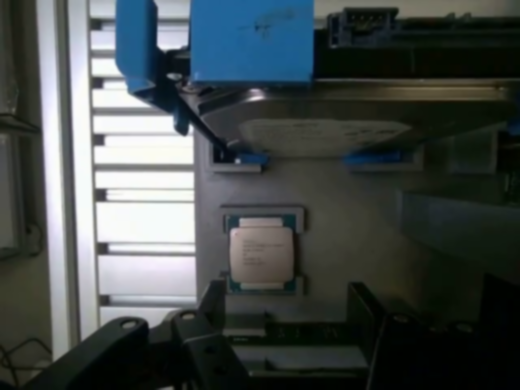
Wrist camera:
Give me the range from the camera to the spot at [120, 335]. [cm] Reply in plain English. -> From the viewpoint of this photo, the spot at [120, 335] is 8.9 cm away.
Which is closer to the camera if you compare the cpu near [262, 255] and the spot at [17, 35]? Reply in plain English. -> Depth-wise, of the cpu near [262, 255] and the spot at [17, 35], the nearer is the cpu near [262, 255].
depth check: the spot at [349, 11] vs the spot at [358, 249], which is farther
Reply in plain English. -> When the spot at [349, 11] and the spot at [358, 249] are compared by camera distance, the farther is the spot at [358, 249].
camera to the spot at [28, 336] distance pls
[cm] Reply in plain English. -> In this image, the depth of the spot at [28, 336] is roughly 111.7 cm.
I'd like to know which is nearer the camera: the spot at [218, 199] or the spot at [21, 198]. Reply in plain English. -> From the camera's viewpoint, the closer of the spot at [218, 199] and the spot at [21, 198] is the spot at [218, 199].
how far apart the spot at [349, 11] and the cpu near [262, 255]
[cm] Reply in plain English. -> Measured in 3D, the distance from the spot at [349, 11] to the cpu near [262, 255] is 16.4 cm.
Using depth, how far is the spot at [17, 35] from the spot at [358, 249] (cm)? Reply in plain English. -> Taking depth into account, the spot at [17, 35] and the spot at [358, 249] are 126.8 cm apart.
